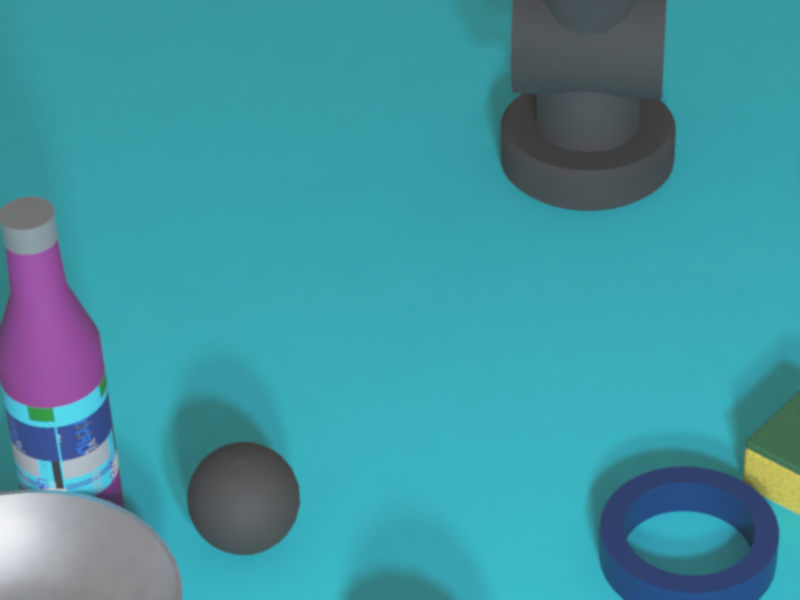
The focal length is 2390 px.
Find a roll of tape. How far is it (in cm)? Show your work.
Pixel: (688, 497)
Opposite edges: (600, 533), (778, 533)
Apparent size = 778 − 600 = 178 px
Actual size ≈ 10.3 cm
Distance from the camera = focal length × actual size ÷ apparent size = 2390 × 10.3 ÷ 178 = 138.3 cm
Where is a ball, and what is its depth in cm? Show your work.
Pixel: (243, 498)
Opposite edges: (203, 538), (283, 458)
Apparent size = √((283 − 203)² + (538 − 458)²) = 113 px
Actual size ≈ 6.6 cm
Distance from the camera = focal length × actual size ÷ apparent size = 2390 × 6.6 ÷ 113 = 139.6 cm
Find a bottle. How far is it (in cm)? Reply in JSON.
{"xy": [52, 366], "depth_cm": 133.4}
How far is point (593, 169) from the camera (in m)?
1.64
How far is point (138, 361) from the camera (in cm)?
155.5
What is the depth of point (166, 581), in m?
1.34
